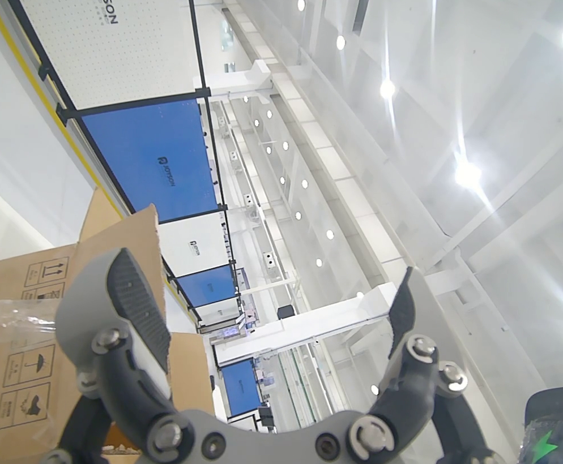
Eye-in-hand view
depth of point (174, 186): 2.96 meters
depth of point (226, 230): 3.79 meters
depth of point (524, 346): 4.45 meters
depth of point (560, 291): 3.79 meters
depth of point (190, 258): 4.06 meters
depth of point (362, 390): 7.79 meters
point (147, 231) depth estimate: 0.31 meters
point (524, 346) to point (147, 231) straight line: 6.35 meters
